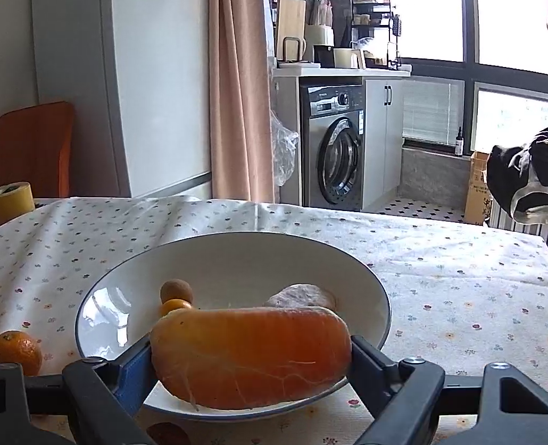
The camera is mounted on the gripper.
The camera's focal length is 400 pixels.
line length point (285, 60) to point (126, 125) (centimetres): 92
far object point (7, 384) vs point (115, 153): point (115, 153)
point (126, 125) distance to camera (centimetres): 99
point (285, 60)/point (139, 1) farther from lens: point (285, 60)
lens-to-point (473, 234) distance (centimetres): 43
